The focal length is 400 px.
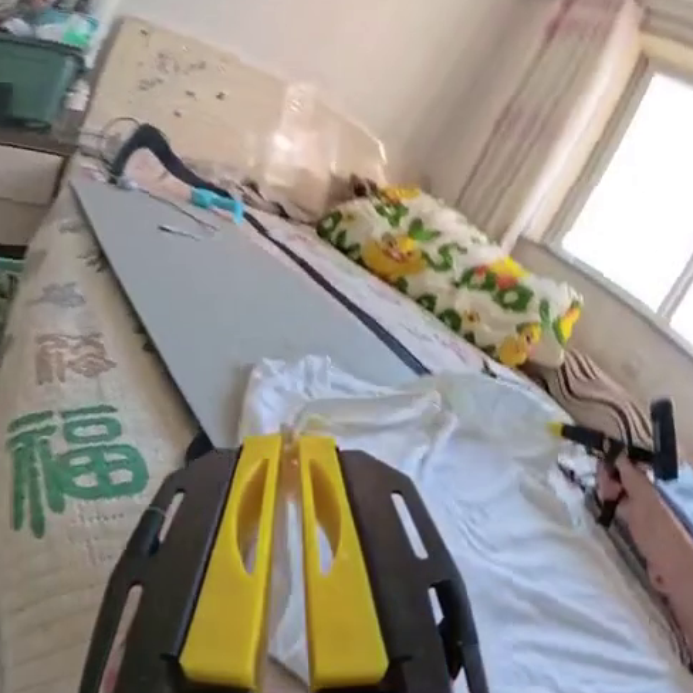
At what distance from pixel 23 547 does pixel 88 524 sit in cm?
4.4

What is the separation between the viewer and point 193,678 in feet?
0.157

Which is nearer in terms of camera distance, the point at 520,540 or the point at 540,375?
the point at 520,540

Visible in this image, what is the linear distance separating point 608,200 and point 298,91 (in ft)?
6.279

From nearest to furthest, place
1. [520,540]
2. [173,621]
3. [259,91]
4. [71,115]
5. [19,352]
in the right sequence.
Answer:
[173,621]
[19,352]
[520,540]
[71,115]
[259,91]

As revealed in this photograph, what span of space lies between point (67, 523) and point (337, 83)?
257.2 centimetres

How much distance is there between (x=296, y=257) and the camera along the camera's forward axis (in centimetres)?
115.4

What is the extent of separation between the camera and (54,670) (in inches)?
4.45

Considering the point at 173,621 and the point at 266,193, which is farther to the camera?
the point at 266,193

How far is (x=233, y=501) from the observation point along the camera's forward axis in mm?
88

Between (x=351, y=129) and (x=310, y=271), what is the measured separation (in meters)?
1.712

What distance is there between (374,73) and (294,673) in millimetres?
2775

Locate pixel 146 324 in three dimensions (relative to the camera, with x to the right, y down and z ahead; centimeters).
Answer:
(-21.5, -3.0, 40.5)

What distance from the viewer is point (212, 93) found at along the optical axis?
1.755 meters

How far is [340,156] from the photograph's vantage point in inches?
93.19

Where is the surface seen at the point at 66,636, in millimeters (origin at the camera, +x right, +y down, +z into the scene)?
(-139, 141, 131)

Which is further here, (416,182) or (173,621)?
(416,182)

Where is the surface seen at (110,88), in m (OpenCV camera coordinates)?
(-0.990, -1.227, 1.434)

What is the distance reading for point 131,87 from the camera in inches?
58.96

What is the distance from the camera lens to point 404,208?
1773 millimetres

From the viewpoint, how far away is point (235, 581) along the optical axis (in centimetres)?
6.7

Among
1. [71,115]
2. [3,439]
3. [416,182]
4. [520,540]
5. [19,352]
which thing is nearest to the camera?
[3,439]

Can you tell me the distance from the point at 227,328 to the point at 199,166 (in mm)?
1430
